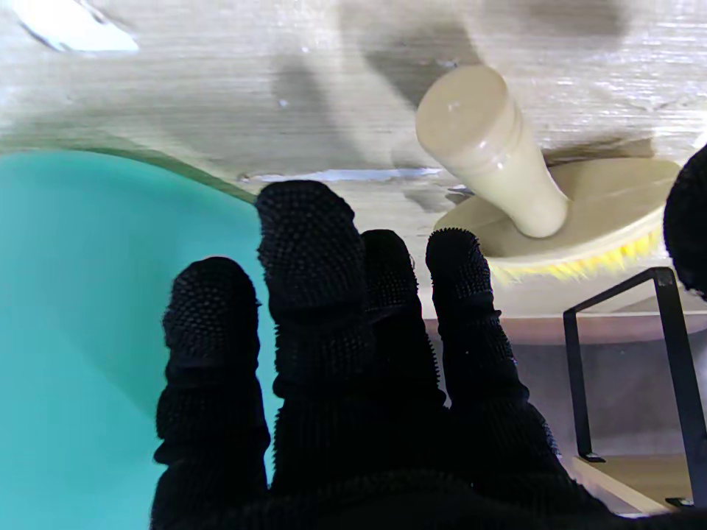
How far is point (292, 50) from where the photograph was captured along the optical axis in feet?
0.30

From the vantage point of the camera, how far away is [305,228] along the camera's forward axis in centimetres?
6.7

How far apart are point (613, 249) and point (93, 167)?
0.16m

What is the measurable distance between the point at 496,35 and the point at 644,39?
33 mm

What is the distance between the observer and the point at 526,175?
3.75 inches

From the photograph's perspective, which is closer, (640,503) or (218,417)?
(218,417)

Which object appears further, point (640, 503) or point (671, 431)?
point (671, 431)

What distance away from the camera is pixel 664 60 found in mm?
85

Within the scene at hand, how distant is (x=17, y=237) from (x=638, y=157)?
0.18 meters

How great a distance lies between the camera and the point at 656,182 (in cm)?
11.1

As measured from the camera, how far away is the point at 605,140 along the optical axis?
0.12m

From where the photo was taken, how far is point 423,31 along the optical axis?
83 mm

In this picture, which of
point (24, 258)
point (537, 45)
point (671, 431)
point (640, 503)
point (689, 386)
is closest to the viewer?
point (537, 45)

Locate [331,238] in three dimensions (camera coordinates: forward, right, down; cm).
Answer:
(6.8, -0.3, -0.5)

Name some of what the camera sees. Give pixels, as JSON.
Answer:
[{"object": "upright handle", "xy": [488, 148]}, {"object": "teal plastic basket", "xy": [29, 332]}]

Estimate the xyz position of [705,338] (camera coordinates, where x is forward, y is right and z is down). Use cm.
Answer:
(44.7, 43.3, 9.1)

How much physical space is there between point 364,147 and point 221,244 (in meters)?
0.06

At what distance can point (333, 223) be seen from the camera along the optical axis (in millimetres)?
69
